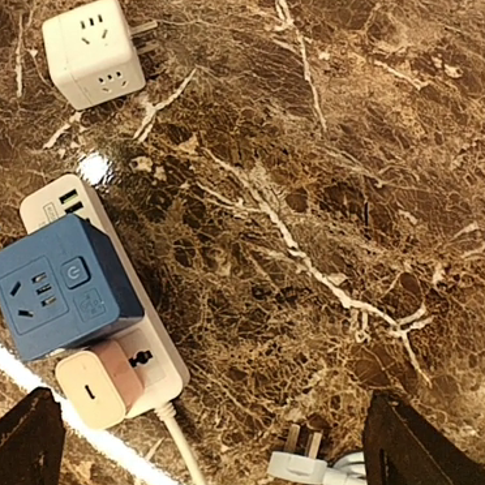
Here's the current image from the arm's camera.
Turn this picture upside down. Is the white power strip at (163, 377) then on the left or right of the blue plug at (64, 292)?
Left
Suppose the white power strip at (163, 377) slid a tiny bit right within the picture. Would its on-screen distance from the blue plug at (64, 292) grow?
Yes
